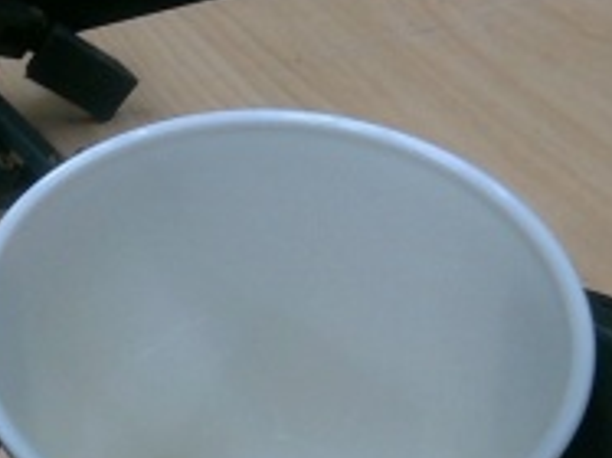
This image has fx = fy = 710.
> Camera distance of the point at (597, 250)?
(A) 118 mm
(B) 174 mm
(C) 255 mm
(C) 255 mm
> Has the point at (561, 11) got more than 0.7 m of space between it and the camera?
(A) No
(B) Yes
(A) No
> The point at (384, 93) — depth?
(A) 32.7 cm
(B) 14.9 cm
(A) 32.7 cm
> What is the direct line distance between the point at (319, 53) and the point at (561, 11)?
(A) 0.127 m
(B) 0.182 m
(A) 0.127 m
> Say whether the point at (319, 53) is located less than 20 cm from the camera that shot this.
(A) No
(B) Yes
(A) No
